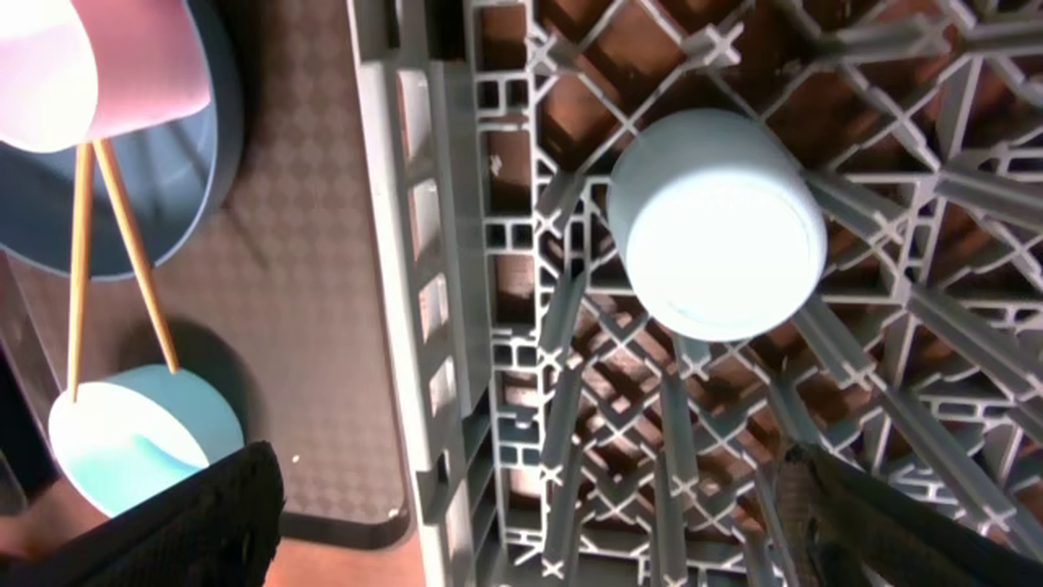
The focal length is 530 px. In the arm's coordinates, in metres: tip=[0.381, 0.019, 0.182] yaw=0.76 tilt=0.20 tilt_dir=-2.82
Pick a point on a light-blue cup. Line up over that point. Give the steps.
Light-blue cup: at (147, 429)
Spot straight below the gripper: (584, 243)
Gap right in the image ≈ -0.312 m
Gap up in the image ≈ -0.160 m
Image right, in the arm's axes = (cos(yaw), sin(yaw)) = (cos(0.76), sin(0.76)) = (0.725, 0.689)
Image up, in the arm's axes = (-sin(yaw), cos(yaw)) = (-0.689, 0.725)
Move = gap right × image right + gap up × image up = -0.312 × (0.725, 0.689) + (-0.160) × (-0.689, 0.725) = (-0.116, -0.331) m
Goal = tip + move = (0.381, 0.019) + (-0.116, -0.331) = (0.265, -0.312) m
Length of the move = √((-0.116)² + (-0.331)²) = 0.351 m
Lined up before moving (within 0.02 m)? 0.351 ≥ 0.02, so no
